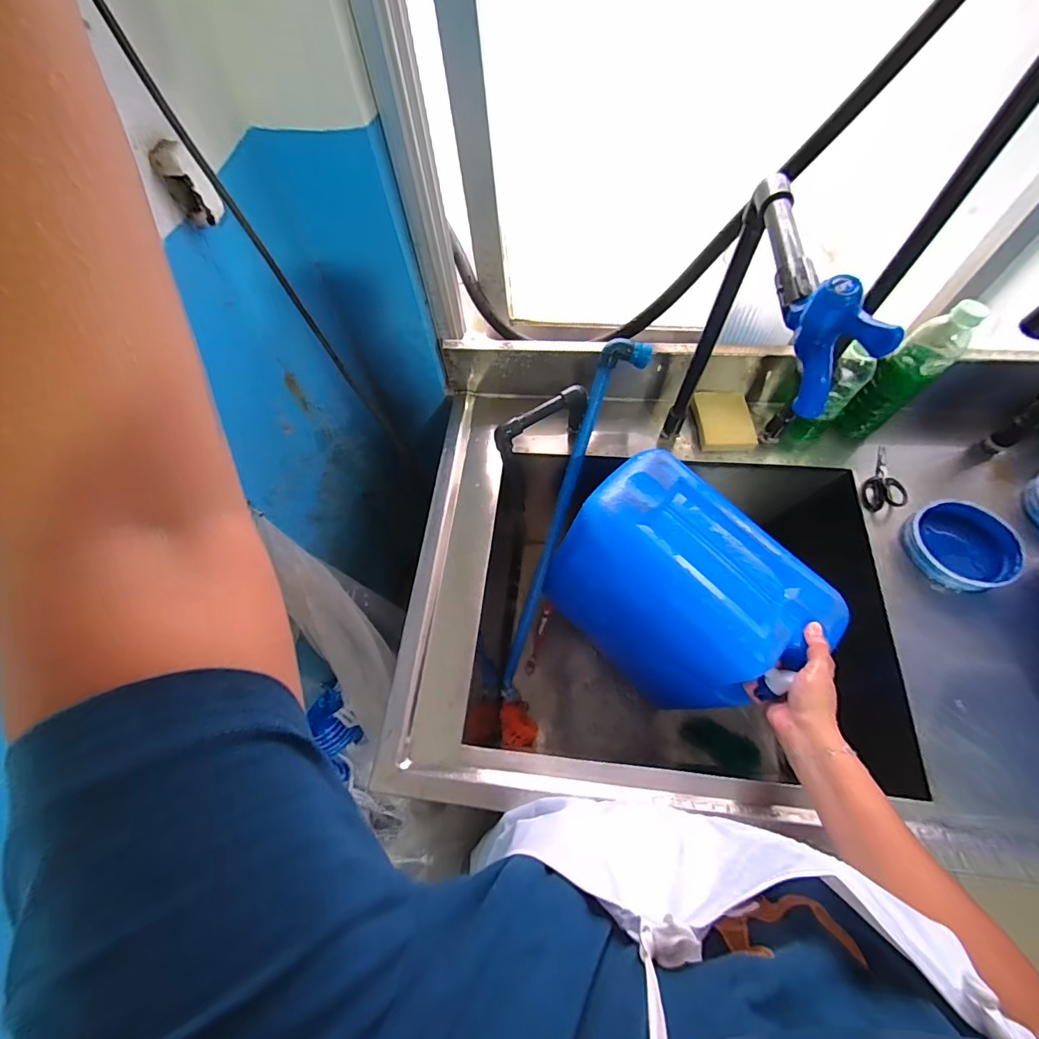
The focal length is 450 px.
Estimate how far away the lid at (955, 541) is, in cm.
59.0
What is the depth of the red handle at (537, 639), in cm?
93.3
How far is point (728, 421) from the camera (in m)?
0.688
